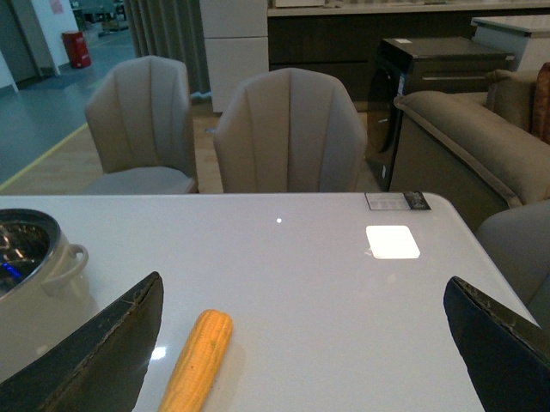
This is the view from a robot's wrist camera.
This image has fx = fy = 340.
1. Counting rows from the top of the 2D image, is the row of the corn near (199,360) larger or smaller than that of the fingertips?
Larger
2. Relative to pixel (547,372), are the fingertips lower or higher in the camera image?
Higher
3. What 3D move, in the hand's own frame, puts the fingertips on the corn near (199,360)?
9.7 cm to the left, 28.2 cm down and 18.0 cm forward
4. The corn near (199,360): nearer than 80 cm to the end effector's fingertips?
Yes
